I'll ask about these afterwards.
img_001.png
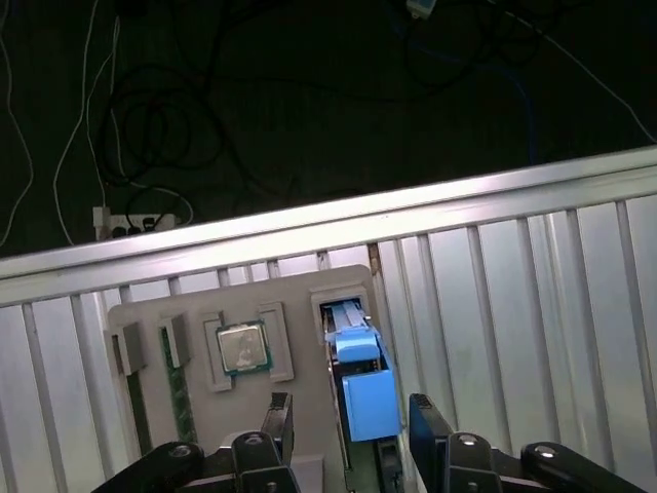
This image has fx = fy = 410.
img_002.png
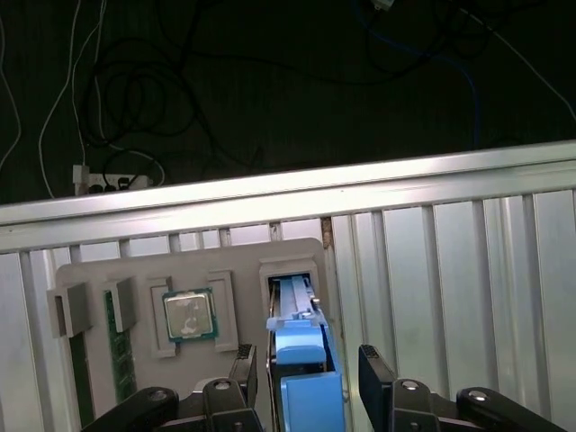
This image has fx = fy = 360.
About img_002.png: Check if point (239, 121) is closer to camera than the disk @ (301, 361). no
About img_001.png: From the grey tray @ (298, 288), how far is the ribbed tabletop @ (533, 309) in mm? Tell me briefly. roughly 187 mm
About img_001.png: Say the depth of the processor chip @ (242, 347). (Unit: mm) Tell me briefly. The depth is 300 mm.
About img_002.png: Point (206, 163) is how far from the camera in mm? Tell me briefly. Point (206, 163) sits about 1104 mm away.
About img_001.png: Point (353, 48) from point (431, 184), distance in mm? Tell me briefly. My estimate is 966 mm.
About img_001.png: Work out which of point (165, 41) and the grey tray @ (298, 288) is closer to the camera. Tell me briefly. The grey tray @ (298, 288) sits closer.
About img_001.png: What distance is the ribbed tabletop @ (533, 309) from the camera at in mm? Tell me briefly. I'd estimate 321 mm.
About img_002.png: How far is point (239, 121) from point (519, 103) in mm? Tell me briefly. 875 mm or so.
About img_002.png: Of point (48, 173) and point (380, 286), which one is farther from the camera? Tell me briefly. Point (48, 173) is more distant.
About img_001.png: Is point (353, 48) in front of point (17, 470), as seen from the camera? no
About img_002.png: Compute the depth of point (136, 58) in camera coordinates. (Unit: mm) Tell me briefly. 1098 mm from the camera.
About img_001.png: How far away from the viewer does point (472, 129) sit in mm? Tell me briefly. That's 1144 mm.
